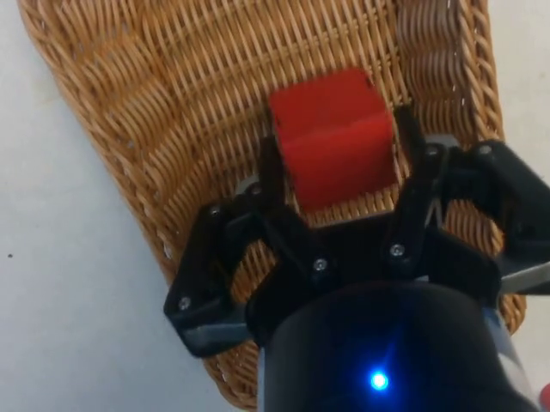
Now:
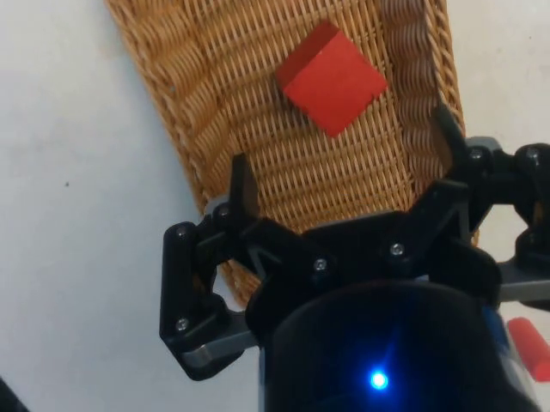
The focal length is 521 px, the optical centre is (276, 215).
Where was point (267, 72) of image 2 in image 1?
[254, 113]
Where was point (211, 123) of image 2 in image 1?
[185, 180]
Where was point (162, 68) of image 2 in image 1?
[115, 119]
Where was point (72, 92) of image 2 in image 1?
[7, 144]
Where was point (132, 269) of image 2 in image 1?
[98, 347]
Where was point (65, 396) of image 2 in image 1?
out of view
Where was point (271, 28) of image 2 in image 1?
[257, 59]
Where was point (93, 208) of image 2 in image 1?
[44, 280]
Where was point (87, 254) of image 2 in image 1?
[41, 333]
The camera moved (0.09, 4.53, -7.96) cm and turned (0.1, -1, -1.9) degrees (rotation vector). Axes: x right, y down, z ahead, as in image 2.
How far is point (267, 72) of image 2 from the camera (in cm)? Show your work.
Match in image 1: (254, 113)
Lens distortion: small
Corrected for the turn = (254, 113) rotated by (-0.1, 1, 1.9) degrees = (266, 113)
Shift in y = 113 - 72 = 41 px
Pixels from centre = 113 - 215 = -102 px
Depth = (focal length · move down - pixels from centre · move ahead) / shift = (521 · 4.53 - (-102) · (-7.96)) / 41 = (2360.13 - 811.92) / 41 = 1548.21 / 41 = 37.8 cm
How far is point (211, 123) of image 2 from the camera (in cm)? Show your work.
Match in image 1: (185, 180)
Lens distortion: small
Corrected for the turn = (185, 180) rotated by (-0.1, 1, 1.9) degrees = (196, 178)
Shift in y = 178 - 123 = 55 px
Pixels from centre = 178 - 215 = -37 px
Depth = (focal length · move down - pixels from centre · move ahead) / shift = (521 · 4.53 - (-37) · (-7.96)) / 55 = (2360.13 - 294.52) / 55 = 2065.61 / 55 = 37.6 cm
